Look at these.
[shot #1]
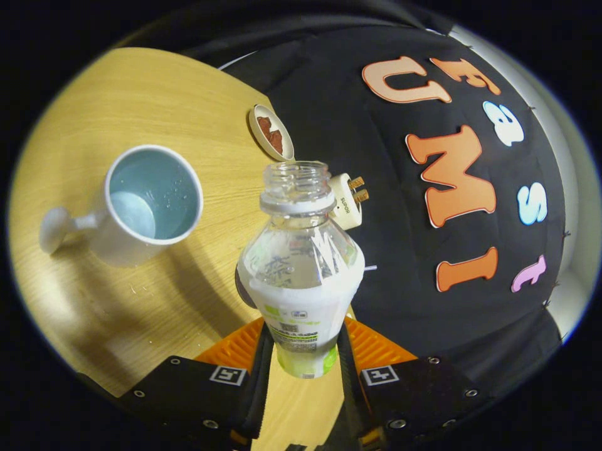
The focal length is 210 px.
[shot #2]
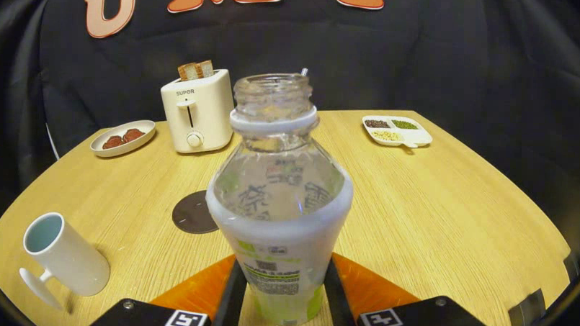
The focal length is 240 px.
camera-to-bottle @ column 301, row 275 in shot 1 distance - 8 cm
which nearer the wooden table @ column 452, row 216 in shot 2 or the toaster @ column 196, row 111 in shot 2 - the wooden table
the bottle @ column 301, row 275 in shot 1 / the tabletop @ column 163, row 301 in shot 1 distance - 18 cm
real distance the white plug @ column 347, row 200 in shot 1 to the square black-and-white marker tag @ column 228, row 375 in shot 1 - 39 cm
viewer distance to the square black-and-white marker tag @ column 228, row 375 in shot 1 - 6 cm
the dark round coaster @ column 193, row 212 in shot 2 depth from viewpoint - 28 cm
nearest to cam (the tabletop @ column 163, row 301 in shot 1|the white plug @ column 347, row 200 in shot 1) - the tabletop
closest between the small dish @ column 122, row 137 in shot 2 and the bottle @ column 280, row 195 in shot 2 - the bottle
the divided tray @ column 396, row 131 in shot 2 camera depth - 49 cm
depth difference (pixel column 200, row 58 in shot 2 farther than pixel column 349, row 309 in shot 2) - 52 cm
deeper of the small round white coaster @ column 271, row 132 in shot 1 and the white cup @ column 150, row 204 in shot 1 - the small round white coaster
